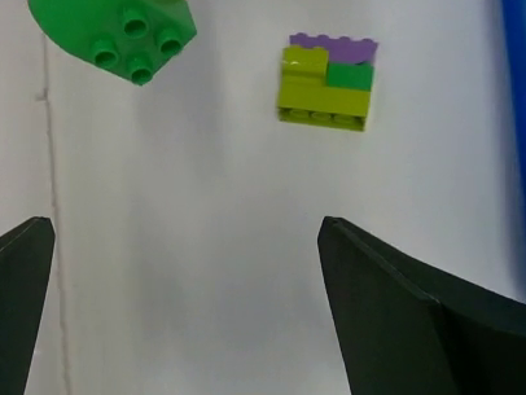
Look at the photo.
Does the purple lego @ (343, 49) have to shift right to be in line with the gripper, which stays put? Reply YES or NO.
NO
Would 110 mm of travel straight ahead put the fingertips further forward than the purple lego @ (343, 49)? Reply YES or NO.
NO
